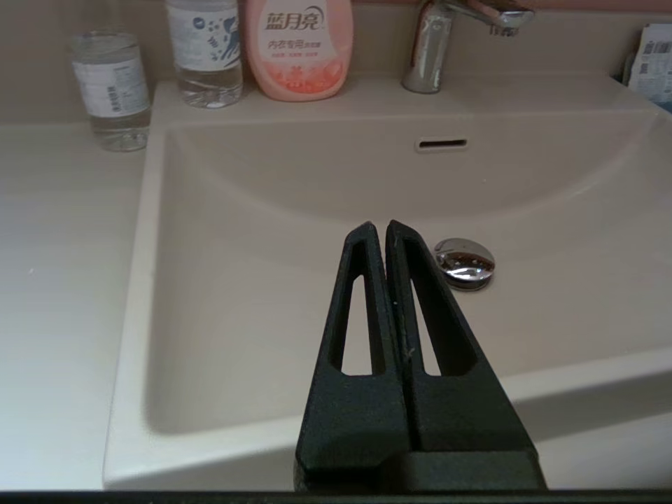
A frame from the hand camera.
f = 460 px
Operator: How far back from the lens is the drain plug at (465, 262) (cm)? No need to be exact.
Robot: 47
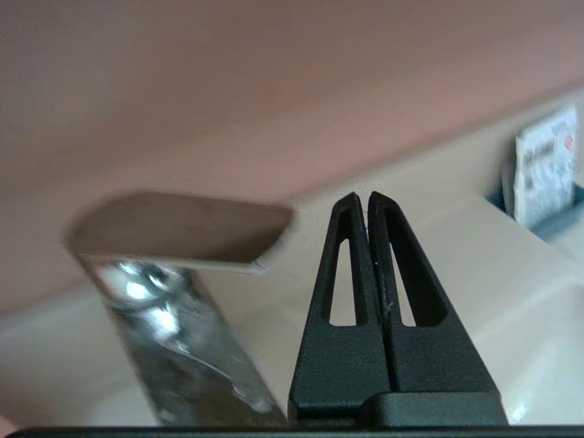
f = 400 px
Operator: How far back from the lens is the spot at (272, 331) (cm)? No need to be exact.
Robot: 31
